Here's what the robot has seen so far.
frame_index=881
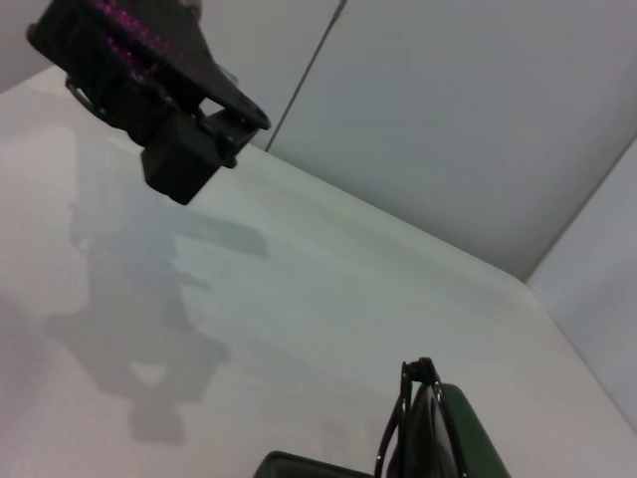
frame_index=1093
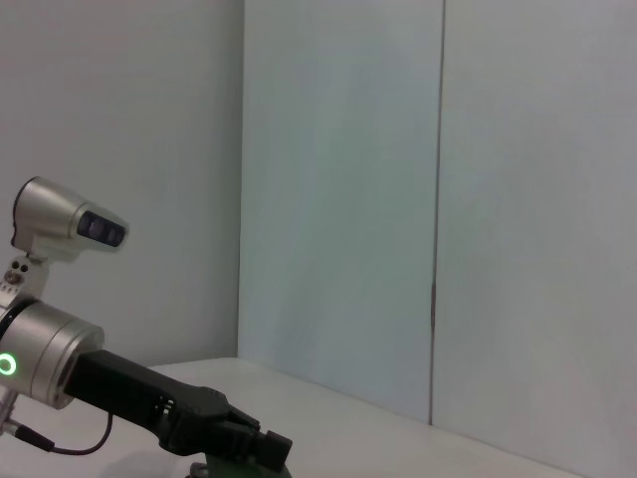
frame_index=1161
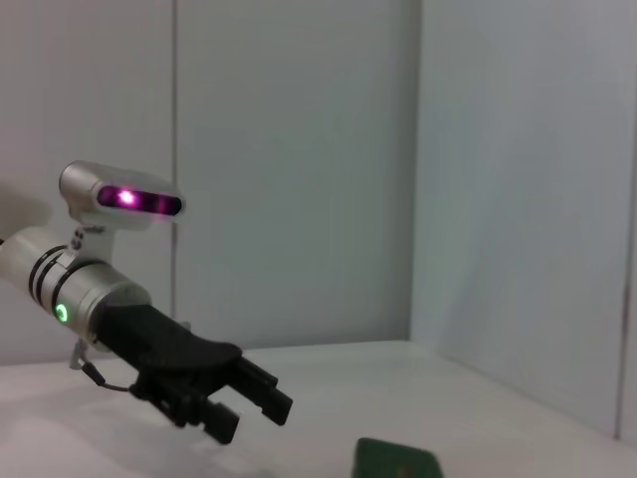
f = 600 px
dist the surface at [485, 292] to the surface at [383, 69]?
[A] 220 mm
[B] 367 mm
[B]
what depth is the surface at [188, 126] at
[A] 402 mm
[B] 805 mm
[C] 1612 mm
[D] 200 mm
[B]
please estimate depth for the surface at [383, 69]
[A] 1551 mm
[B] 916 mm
[B]
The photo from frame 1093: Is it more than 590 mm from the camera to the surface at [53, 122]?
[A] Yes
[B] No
[A]
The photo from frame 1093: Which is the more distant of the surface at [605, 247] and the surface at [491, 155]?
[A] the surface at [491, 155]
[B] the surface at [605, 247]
[A]
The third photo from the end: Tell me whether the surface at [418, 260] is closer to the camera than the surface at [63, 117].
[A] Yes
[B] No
[B]
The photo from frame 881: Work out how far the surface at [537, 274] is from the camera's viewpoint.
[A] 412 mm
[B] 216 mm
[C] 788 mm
[C]
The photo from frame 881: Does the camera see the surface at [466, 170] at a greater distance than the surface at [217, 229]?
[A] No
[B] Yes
[B]
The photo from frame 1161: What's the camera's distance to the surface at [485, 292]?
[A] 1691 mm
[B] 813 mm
[B]
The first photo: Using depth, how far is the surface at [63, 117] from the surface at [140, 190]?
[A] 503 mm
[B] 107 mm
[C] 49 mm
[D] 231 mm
[B]
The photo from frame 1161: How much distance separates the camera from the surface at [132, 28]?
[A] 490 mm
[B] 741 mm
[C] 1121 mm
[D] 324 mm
[B]
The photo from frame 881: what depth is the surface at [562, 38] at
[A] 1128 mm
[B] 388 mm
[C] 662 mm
[C]
